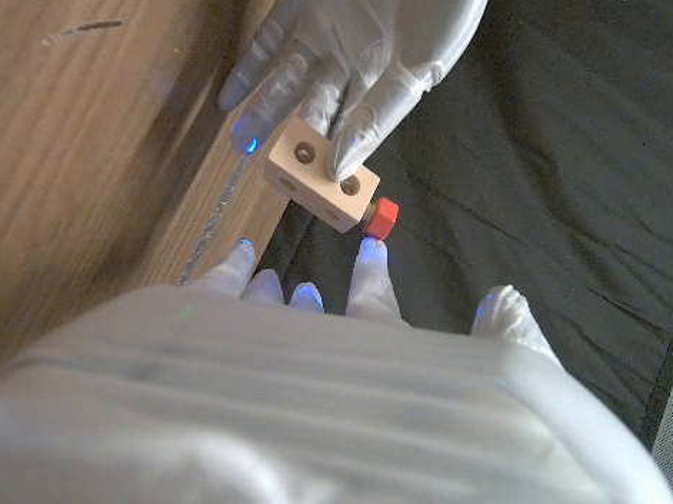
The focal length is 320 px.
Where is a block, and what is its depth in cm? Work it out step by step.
Pixel: (323, 176)
Opposite edges: (272, 142), (364, 211)
Span in the image = √((364 - 272)² + (211 - 142)²) = 115 px
True span ≈ 6.2 cm
Depth = focal length · true span / span in the image = 320 · 6.2 / 115 = 17.3 cm
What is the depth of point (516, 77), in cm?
66.2
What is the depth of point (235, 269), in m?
0.130
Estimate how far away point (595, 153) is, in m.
0.658
